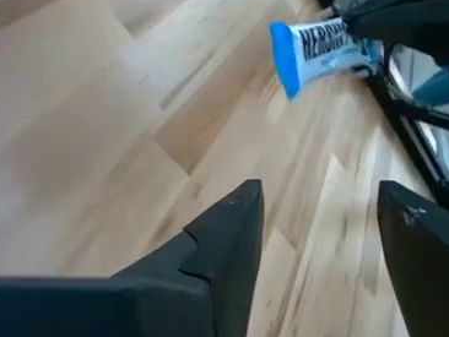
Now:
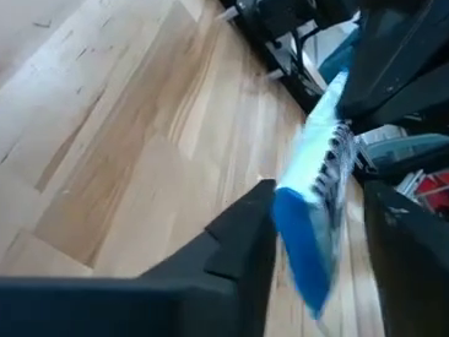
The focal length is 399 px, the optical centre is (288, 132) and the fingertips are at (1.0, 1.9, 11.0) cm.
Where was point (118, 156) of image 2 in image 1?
[219, 101]
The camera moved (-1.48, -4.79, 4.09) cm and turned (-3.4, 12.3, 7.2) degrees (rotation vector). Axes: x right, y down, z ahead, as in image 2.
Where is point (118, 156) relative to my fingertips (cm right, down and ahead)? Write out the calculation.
Match in image 1: (219, 101)
Lens distortion: small
Corrected for the turn = (219, 101) rotated by (3.4, -12.3, -7.2) degrees = (120, 89)
Parallax in y = 89 - 156 = -67 px
Pixels from centre = 89 - 132 = -43 px
Depth = (focal length · move down - pixels from centre · move ahead) / parallax = (399 · (-4.79) - (-43) · 4.09) / (-67) = (-1911.21 - (-175.87)) / (-67) = -1735.34 / (-67) = 25.9 cm
Right of the camera = (x - centre x) · depth / focal length = (118 - 288) · 25.9 / 399 = -11.0 cm
Down from the camera = (y - centre y) · depth / focal length = (156 - 132) · 25.9 / 399 = 1.6 cm
Offset = (right, down, depth) - fingertips = (-11.0, 1.6, 25.9) - (1.0, 1.9, 11.0) = (-12.0, -0.3, 14.9) cm
Between the fingers? no
